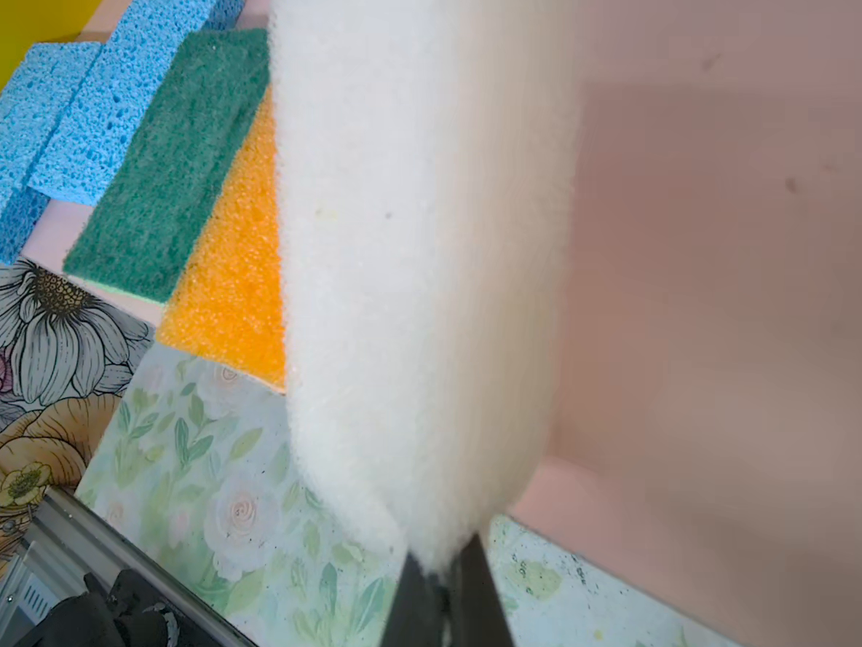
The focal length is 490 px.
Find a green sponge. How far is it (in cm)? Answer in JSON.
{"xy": [131, 253], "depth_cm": 18.7}
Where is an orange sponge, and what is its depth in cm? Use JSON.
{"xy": [223, 320], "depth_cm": 16.0}
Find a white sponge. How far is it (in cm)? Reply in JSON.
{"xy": [422, 25], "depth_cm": 7.4}
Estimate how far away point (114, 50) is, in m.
0.263
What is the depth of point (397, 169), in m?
0.079
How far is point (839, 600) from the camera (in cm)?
9.7
